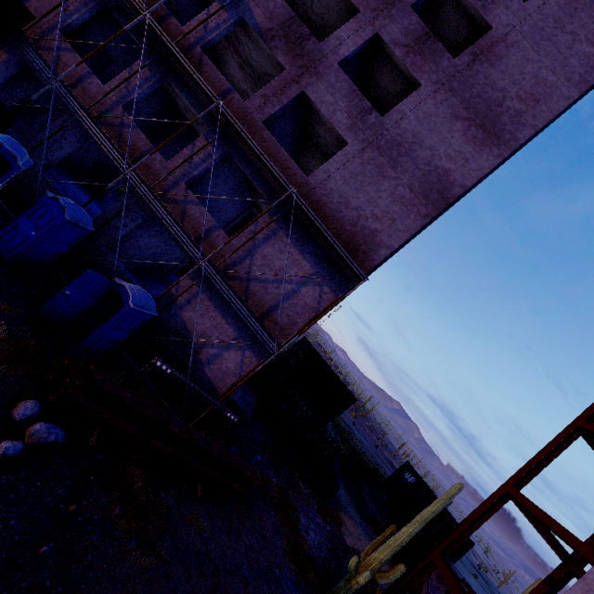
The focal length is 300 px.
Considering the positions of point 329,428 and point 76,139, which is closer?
point 76,139

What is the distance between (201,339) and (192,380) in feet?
5.45

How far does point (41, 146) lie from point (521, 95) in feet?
64.7

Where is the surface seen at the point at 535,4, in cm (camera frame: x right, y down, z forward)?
(1018, -1247, 1265)

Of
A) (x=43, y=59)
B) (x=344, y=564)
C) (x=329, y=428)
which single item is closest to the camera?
(x=43, y=59)

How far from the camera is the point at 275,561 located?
962 cm

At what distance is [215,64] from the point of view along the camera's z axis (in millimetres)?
18953

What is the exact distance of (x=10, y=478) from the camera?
5.13 m

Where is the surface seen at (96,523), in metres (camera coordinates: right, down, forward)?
(-3.91, 4.44, 5.81)

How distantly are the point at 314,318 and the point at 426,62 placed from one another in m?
11.7

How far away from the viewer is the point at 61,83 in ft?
35.7

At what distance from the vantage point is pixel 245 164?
1201cm

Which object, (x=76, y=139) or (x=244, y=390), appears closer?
(x=76, y=139)

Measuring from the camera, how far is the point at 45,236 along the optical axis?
888 cm

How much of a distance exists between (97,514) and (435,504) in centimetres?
1059

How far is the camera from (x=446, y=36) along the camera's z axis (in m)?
14.8

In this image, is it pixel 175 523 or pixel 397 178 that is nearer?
pixel 175 523

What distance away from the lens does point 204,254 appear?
11602 millimetres

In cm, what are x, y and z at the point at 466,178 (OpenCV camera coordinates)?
(700, -489, 1227)

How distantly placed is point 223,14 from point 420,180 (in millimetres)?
10616

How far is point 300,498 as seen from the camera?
14594 mm

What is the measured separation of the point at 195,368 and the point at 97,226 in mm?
6805

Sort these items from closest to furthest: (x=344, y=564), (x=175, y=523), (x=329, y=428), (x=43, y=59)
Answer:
(x=175, y=523) → (x=43, y=59) → (x=344, y=564) → (x=329, y=428)
